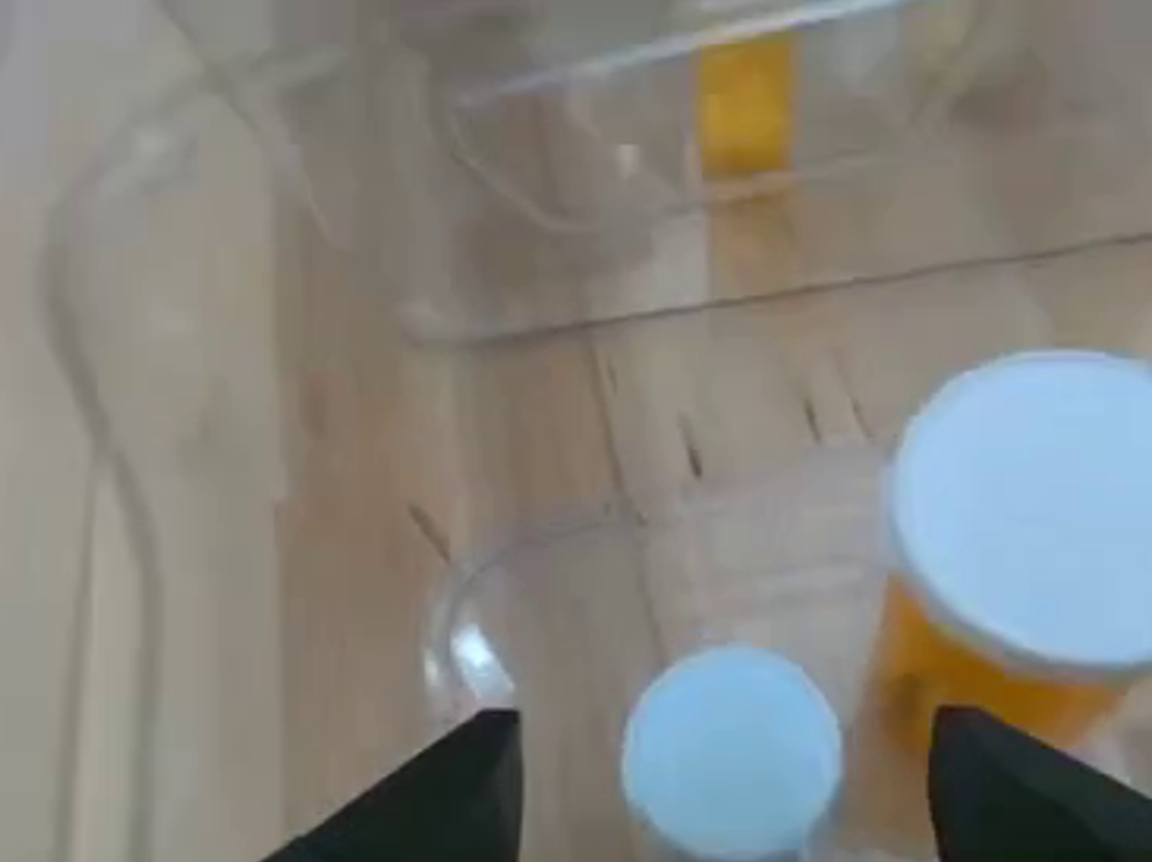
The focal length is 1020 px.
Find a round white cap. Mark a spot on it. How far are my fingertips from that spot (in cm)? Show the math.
Where the fingertips would meet: at (706, 739), depth ≈ 10.9 cm
Round white cap: at (731, 744), depth ≈ 13.7 cm
Ahead = object depth - fingertip depth = 13.7 - 10.9 = 2.8 cm
Right of the fingertips ≈ 0.6 cm
Down from the fingertips ≈ 0.5 cm
Total distance = sqrt(ahead^2 + right^2 + down^2) = sqrt(2.8^2 + 0.6^2 + 0.5^2) = 2.9 cm
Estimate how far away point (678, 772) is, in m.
0.137
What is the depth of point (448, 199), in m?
0.271
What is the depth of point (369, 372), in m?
0.248
